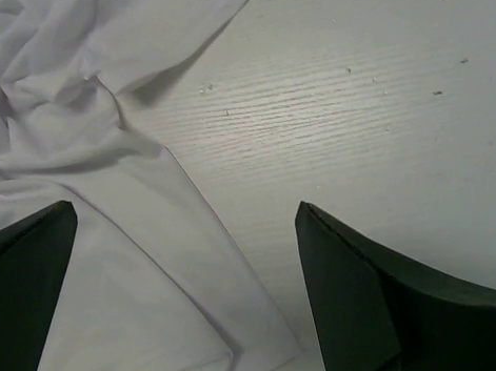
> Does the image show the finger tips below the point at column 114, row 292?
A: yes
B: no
B
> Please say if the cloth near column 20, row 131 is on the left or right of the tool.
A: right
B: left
B
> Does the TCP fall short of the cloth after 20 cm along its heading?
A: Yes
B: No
B
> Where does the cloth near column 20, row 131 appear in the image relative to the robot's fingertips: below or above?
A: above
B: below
A
